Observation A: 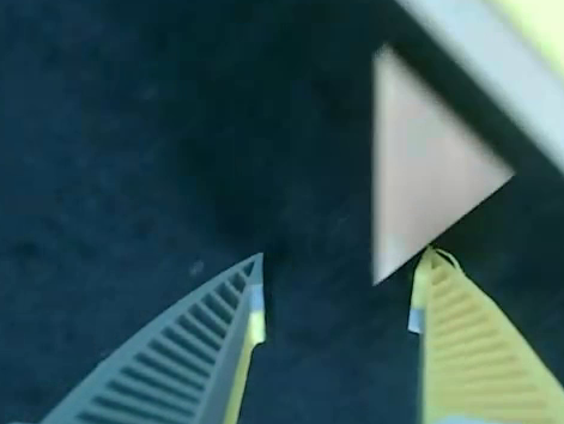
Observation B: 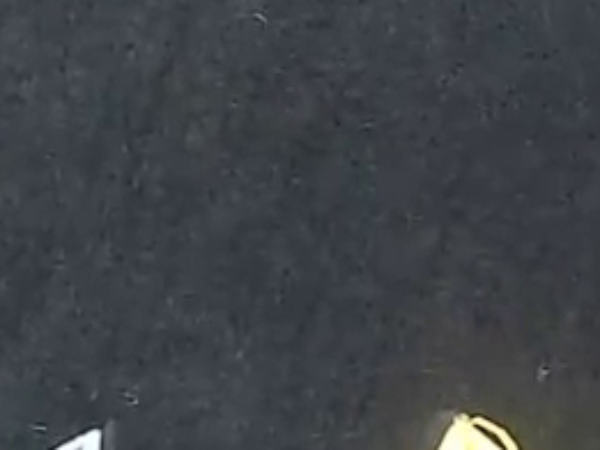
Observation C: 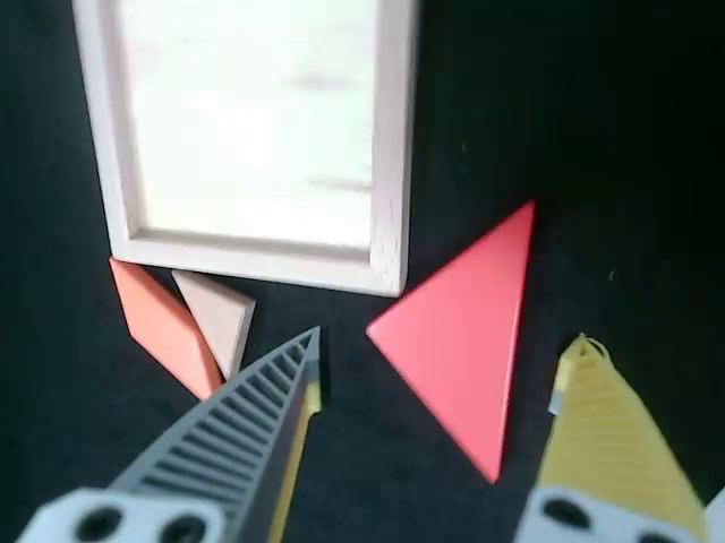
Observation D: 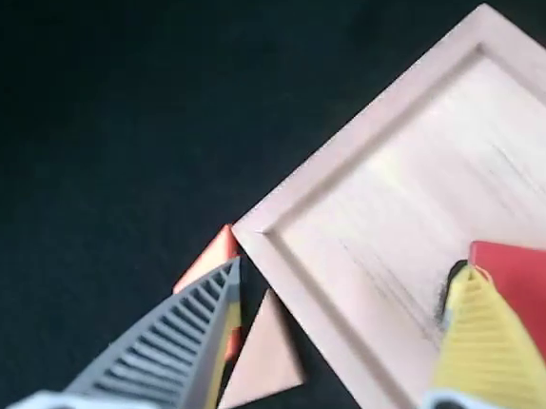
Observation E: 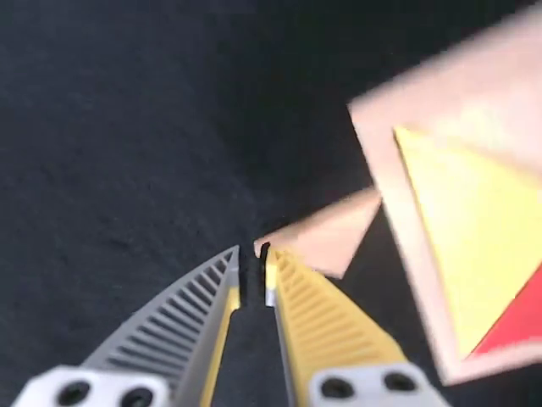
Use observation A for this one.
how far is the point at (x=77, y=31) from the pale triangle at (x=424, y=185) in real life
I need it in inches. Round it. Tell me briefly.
I get 3 in.
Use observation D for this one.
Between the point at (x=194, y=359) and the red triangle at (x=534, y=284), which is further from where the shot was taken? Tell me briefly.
the red triangle at (x=534, y=284)
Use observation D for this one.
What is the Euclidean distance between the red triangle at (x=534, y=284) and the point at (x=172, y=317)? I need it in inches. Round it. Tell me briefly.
My estimate is 4 in.
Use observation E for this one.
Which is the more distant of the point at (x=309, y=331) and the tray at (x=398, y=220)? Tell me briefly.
The tray at (x=398, y=220) is deeper.
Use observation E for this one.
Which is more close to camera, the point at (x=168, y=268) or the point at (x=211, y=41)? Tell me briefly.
That would be the point at (x=211, y=41).
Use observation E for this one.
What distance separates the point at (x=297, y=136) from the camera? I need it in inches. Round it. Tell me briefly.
Somewhere near 5 in.
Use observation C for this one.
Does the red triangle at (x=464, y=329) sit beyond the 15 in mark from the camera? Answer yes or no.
No
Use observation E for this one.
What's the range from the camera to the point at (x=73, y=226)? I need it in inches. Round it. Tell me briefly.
Looks like 6 in.
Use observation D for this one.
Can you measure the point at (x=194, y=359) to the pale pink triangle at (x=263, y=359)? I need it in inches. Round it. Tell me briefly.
Best guess: 3 in.
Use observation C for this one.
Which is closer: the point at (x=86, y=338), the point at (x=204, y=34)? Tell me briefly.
The point at (x=204, y=34) sits closer.
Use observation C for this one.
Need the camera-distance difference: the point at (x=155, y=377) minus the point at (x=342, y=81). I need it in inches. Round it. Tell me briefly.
The point at (x=155, y=377) is 3 in farther back.
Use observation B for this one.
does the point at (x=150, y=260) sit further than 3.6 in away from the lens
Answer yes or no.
Yes
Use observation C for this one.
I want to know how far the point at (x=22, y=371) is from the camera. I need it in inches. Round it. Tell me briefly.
Maybe 11 in.
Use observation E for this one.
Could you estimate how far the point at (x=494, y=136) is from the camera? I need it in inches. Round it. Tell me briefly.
About 5 in from the camera.
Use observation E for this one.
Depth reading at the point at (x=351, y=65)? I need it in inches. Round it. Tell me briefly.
Estimated at 5 in.
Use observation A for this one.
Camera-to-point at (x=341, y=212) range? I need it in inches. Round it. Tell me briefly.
5 in, roughly.
